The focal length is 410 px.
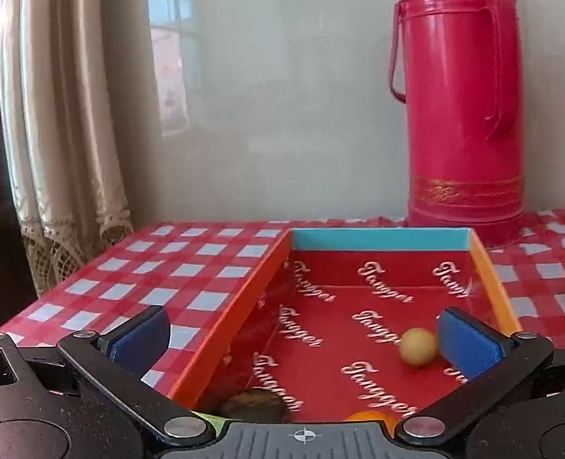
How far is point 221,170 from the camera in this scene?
24.88 inches

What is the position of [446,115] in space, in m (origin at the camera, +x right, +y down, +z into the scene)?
(0.170, -0.118, 0.386)

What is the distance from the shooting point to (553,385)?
3.04 inches

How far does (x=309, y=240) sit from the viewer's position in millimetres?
365

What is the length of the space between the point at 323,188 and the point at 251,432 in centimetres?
54.6

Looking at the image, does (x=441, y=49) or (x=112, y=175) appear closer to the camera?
(x=441, y=49)

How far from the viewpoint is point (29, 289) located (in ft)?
2.141

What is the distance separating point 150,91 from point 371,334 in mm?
533

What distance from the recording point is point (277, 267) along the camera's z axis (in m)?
0.328

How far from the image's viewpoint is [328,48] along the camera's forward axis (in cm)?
53.0

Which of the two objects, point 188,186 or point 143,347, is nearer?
point 143,347

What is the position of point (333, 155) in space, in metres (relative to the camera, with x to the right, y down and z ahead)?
(0.074, -0.106, 0.576)

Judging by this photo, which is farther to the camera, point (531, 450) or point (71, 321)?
point (71, 321)

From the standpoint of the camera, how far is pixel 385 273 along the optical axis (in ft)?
1.162

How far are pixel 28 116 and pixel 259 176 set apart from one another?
0.379m

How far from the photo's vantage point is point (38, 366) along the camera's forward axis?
0.083 metres

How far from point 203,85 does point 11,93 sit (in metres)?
0.321

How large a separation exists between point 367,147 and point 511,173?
220 mm

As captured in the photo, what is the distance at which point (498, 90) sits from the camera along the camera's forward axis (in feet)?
1.097

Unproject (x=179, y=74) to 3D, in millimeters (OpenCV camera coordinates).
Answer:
(-167, -244, 599)

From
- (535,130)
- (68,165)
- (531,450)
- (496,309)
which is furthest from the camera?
(68,165)

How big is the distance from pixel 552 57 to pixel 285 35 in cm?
39.2

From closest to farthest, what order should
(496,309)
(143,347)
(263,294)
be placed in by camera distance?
(143,347) < (496,309) < (263,294)
